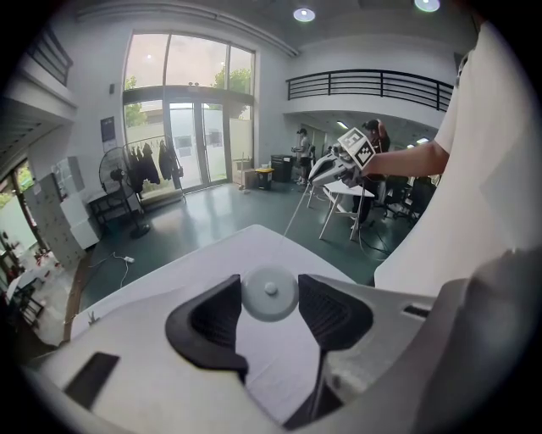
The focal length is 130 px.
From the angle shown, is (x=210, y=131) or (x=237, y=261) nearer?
(x=237, y=261)

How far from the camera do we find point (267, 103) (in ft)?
11.691

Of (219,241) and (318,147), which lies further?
(318,147)

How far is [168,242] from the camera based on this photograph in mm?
1621

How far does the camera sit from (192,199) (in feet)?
9.702

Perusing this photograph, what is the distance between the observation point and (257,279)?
0.318 feet

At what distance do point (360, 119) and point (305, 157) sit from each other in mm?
2861

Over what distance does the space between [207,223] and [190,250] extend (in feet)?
2.148

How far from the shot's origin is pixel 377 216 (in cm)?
240.1

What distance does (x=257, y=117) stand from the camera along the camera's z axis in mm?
3633

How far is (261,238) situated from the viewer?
0.684m

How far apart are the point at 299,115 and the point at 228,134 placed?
3501mm

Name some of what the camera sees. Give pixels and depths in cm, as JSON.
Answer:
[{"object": "thin tape", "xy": [293, 222], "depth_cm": 222.2}, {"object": "small round grey tape measure", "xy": [269, 294], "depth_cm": 8.7}]

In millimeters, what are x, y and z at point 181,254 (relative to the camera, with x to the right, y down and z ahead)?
(-1163, 532, 1456)

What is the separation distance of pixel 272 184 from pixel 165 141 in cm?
321.9

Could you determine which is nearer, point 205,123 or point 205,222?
point 205,222

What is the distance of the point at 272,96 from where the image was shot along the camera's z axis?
3.533 meters

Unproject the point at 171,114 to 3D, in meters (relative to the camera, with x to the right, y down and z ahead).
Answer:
(-2.377, -2.425, 2.150)
